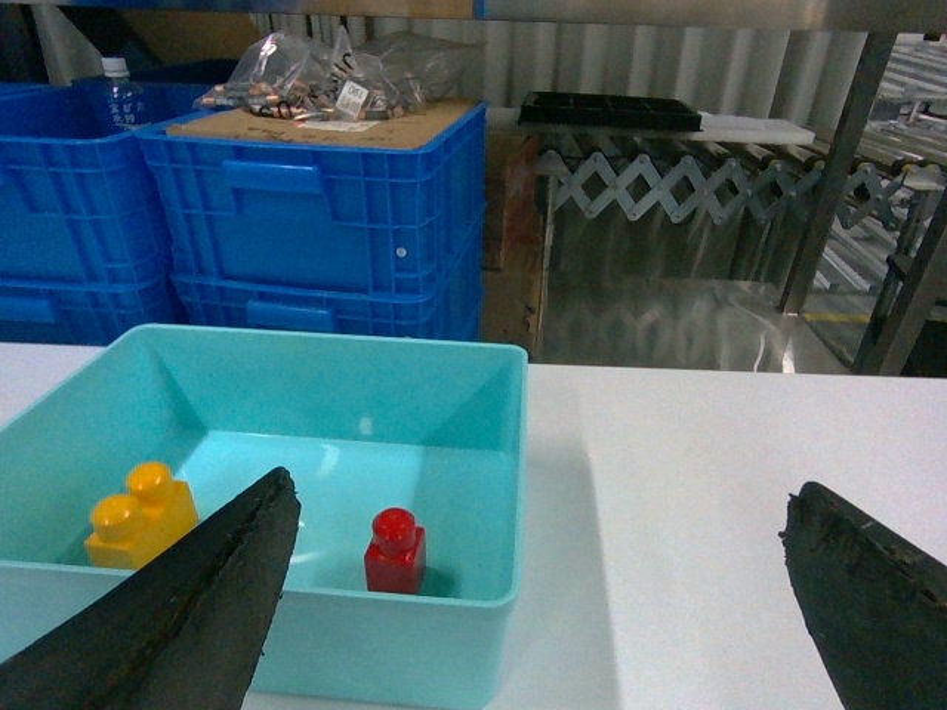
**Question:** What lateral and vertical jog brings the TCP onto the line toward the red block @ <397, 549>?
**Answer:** left: 0.061 meters, down: 0.195 meters

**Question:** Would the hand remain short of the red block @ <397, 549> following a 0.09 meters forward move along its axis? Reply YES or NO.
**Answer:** YES

